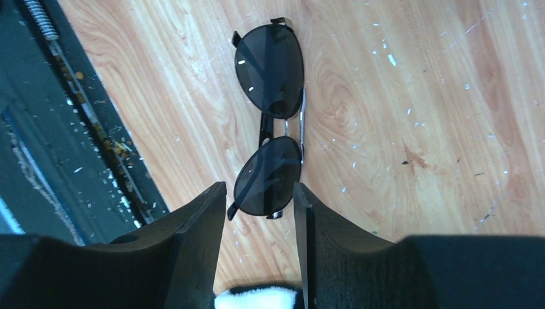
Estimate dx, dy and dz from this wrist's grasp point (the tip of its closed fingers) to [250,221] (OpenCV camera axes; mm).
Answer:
(-11, 38, 86)

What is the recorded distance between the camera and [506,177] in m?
0.20

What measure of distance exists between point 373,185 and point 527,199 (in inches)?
4.31

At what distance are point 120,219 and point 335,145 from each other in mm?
204

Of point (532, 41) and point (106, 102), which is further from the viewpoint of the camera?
point (106, 102)

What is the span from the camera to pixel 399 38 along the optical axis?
0.617 feet

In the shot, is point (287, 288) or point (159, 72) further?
point (287, 288)

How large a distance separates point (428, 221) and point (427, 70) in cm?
11.4

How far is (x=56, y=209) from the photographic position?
0.841ft

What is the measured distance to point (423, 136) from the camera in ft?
0.66

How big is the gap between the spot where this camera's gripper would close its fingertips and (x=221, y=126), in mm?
88

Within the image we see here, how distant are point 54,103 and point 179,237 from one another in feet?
0.78

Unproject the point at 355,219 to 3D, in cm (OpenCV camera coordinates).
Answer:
(6.8, 5.4, 22.2)

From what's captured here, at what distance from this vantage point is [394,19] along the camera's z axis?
0.19m

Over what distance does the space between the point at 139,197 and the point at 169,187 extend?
38 mm

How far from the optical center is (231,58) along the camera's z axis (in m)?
0.21

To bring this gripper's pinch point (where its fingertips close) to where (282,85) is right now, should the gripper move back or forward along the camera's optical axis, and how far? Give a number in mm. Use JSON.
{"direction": "forward", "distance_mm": 34}

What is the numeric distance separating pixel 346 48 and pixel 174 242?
0.573ft

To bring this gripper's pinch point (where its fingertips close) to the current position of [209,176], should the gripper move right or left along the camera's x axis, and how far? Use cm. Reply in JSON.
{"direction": "left", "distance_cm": 4.4}

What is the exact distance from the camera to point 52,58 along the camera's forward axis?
232 mm

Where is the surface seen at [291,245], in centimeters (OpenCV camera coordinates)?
(1.8, 7.9, 23.5)

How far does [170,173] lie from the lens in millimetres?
235

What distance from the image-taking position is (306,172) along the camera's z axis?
0.717 ft

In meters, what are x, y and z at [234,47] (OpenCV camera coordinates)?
(-0.026, -0.077, 0.204)

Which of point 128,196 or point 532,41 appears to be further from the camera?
point 128,196
